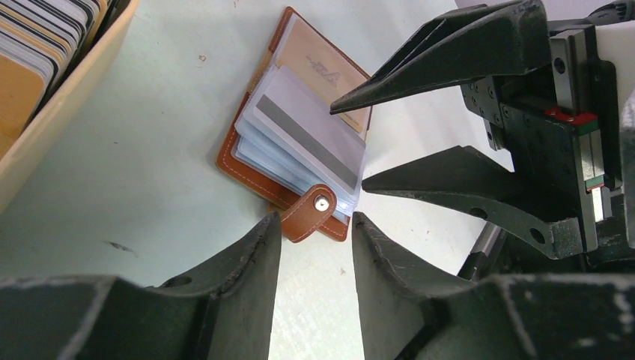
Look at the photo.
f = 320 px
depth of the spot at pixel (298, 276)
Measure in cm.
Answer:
I'd say 19.4cm.
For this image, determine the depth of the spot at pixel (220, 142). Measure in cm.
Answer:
Looks like 18.4cm.
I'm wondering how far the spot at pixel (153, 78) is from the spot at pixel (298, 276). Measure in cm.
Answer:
Estimated: 13.7cm.
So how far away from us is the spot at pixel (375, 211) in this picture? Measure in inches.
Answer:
10.2in or so.
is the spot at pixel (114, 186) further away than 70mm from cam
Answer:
Yes.
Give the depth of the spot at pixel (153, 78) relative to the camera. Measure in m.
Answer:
That's 0.169m.
